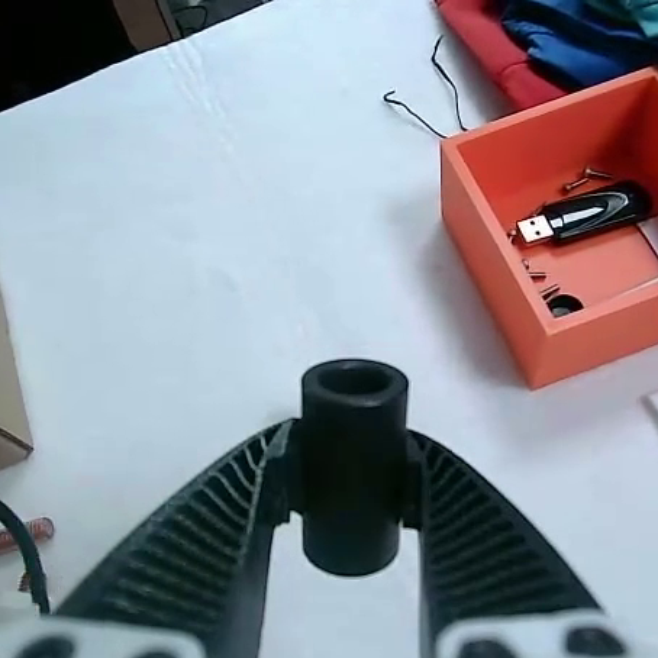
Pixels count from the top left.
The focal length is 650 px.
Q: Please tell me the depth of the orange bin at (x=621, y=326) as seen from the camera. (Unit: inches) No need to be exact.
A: The orange bin at (x=621, y=326) sits about 10 in away.
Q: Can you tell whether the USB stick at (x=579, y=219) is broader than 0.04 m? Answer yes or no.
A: No.
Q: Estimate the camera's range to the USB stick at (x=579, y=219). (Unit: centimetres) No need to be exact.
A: Its depth is about 29 cm.
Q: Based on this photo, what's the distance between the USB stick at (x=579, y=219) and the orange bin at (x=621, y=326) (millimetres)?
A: Estimated: 68 mm.
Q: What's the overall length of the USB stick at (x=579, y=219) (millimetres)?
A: Maybe 60 mm.
